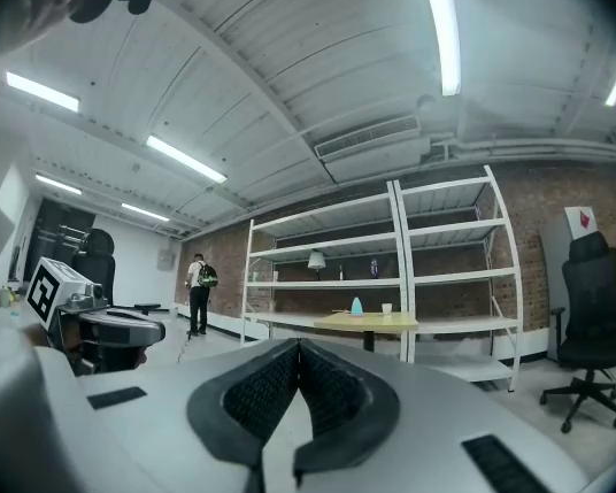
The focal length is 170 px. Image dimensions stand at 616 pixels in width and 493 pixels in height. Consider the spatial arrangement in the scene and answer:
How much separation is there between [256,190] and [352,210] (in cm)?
215.3

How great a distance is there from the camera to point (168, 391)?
42mm

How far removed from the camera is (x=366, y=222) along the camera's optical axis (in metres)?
2.292

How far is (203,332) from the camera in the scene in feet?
9.678

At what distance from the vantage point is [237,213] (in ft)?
13.116

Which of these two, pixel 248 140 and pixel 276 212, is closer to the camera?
pixel 248 140

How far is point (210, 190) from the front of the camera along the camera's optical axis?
2612mm

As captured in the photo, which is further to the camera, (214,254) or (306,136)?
(214,254)

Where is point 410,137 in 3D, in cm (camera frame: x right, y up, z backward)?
(121.9, 129.6, -171.1)

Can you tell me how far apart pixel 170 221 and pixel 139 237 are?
4.129 ft

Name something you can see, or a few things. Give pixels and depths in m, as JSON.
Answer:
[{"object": "container", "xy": [356, 306], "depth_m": 1.188}, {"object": "cup", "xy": [385, 308], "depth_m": 1.130}]

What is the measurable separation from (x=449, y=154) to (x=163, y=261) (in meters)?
7.388

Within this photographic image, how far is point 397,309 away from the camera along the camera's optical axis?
1869mm

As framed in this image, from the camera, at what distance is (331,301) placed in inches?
90.38

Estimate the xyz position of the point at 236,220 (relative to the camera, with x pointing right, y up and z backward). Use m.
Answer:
(-1.645, 0.616, -3.784)

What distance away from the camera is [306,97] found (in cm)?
156.2

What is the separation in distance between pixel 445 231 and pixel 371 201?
754mm
